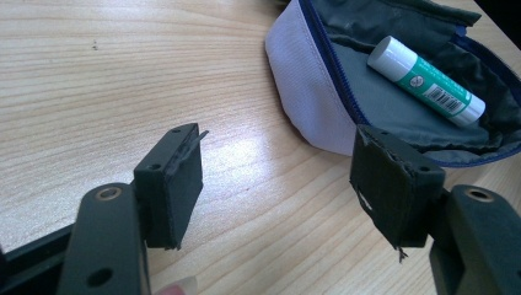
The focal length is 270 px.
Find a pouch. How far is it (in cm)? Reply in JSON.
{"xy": [333, 97], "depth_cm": 12.8}
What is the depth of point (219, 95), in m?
0.15
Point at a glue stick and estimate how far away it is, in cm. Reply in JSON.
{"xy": [393, 59], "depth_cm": 20.0}
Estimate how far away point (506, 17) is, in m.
0.48
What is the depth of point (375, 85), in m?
0.20
